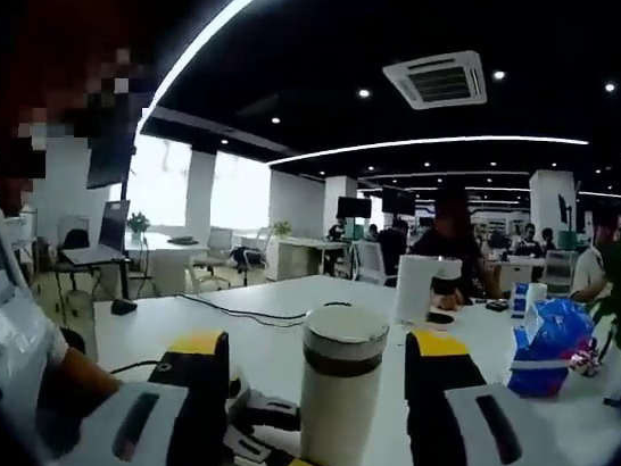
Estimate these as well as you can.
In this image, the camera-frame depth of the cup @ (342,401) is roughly 14 cm.
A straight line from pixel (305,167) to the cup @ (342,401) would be 645 cm long.
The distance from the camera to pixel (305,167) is 630 cm.
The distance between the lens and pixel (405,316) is 69 cm.
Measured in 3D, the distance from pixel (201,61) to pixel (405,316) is 343 cm.
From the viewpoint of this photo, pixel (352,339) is 14 cm away.
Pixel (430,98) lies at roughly 229 cm from the camera.
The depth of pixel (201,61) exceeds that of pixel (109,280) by 120 cm.
